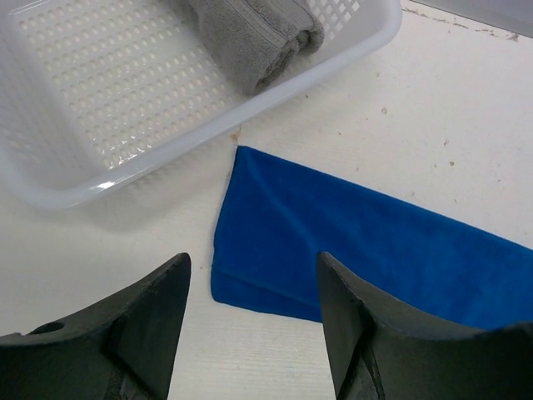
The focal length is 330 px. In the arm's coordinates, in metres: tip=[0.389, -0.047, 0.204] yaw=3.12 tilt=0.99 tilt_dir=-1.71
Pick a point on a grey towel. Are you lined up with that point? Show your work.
Grey towel: pixel (254, 37)
Where the gripper would land, going straight down: (228, 252)
Error right in the picture ≈ 0.012 m
Error up in the picture ≈ 0.176 m
Picture right, in the arm's axes = (cos(yaw), sin(yaw)) = (cos(3.12), sin(3.12)) = (-1.000, 0.022)
Picture up, in the arm's axes = (-sin(yaw), cos(yaw)) = (-0.022, -1.000)
Move = error right × picture right + error up × picture up = 0.012 × (-1.000, 0.022) + 0.176 × (-0.022, -1.000) = (-0.016, -0.176) m
New position = tip + move = (0.389, -0.047) + (-0.016, -0.176) = (0.373, -0.223) m
Distance to move = √((-0.016)² + (-0.176)²) = 0.177 m
Lined up (within 0.02 m)? 0.177 ≥ 0.02, so no
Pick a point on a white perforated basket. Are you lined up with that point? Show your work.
White perforated basket: pixel (113, 87)
Where the gripper would land, going straight down: (228, 252)
Error right in the picture ≈ -0.120 m
Error up in the picture ≈ 0.163 m
Picture right, in the arm's axes = (cos(yaw), sin(yaw)) = (cos(3.12), sin(3.12)) = (-1.000, 0.022)
Picture up, in the arm's axes = (-sin(yaw), cos(yaw)) = (-0.022, -1.000)
Move = error right × picture right + error up × picture up = -0.120 × (-1.000, 0.022) + 0.163 × (-0.022, -1.000) = (0.116, -0.166) m
New position = tip + move = (0.389, -0.047) + (0.116, -0.166) = (0.505, -0.213) m
Distance to move = √(0.116² + (-0.166)²) = 0.203 m
Lined up (within 0.02 m)? 0.203 ≥ 0.02, so no
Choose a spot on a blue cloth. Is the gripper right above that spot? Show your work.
Blue cloth: pixel (287, 212)
Where the gripper would land, going straight down: (228, 252)
Error right in the picture ≈ 0.062 m
Error up in the picture ≈ 0.043 m
Picture right, in the arm's axes = (cos(yaw), sin(yaw)) = (cos(3.12), sin(3.12)) = (-1.000, 0.022)
Picture up, in the arm's axes = (-sin(yaw), cos(yaw)) = (-0.022, -1.000)
Move = error right × picture right + error up × picture up = 0.062 × (-1.000, 0.022) + 0.043 × (-0.022, -1.000) = (-0.063, -0.042) m
New position = tip + move = (0.389, -0.047) + (-0.063, -0.042) = (0.326, -0.089) m
Distance to move = √((-0.063)² + (-0.042)²) = 0.076 m
Lined up (within 0.02 m)? 0.076 ≥ 0.02, so no
